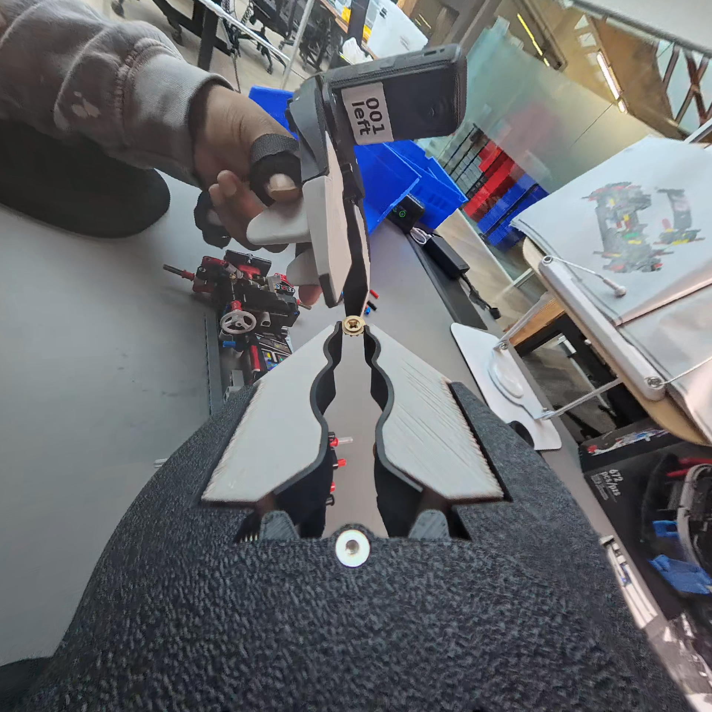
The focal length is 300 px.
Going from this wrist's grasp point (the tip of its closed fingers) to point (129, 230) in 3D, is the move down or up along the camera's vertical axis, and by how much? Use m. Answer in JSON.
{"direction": "up", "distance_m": 0.094}

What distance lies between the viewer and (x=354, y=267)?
0.618ft

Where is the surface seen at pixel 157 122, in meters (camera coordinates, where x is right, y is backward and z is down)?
(-0.135, -0.203, -0.158)

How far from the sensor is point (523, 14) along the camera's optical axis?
13.775 ft

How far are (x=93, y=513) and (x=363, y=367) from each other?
0.237m

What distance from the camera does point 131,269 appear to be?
24.3cm

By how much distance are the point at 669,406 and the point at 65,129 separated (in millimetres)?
594

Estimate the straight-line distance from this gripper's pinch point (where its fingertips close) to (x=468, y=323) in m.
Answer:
0.464

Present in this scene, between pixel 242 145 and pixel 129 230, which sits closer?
pixel 242 145

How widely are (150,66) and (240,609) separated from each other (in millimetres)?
298

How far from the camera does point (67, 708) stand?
37 millimetres

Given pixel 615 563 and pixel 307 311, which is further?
pixel 615 563

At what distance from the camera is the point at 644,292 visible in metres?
0.338

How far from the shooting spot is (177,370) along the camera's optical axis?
0.709 ft

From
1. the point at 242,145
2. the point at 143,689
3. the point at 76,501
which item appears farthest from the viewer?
the point at 242,145

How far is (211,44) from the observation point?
210.5 cm

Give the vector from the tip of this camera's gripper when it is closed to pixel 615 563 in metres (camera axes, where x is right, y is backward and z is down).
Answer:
(0.310, -0.205, 0.263)

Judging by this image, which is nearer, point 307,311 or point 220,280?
point 220,280

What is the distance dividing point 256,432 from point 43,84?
0.302m

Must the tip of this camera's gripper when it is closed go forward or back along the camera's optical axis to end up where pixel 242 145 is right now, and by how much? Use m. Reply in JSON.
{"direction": "forward", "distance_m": 0.045}

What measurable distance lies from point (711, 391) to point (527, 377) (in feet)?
0.901

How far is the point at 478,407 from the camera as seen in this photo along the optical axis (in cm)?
8.7

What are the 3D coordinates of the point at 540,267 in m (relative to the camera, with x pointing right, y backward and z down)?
(0.259, -0.418, -0.124)

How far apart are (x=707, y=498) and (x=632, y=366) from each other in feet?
0.674

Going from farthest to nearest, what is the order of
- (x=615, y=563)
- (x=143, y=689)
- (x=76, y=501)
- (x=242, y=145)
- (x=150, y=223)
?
(x=615, y=563)
(x=150, y=223)
(x=242, y=145)
(x=76, y=501)
(x=143, y=689)

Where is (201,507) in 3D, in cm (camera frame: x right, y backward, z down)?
(-3.2, -6.2, 3.1)

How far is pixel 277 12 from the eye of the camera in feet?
9.900
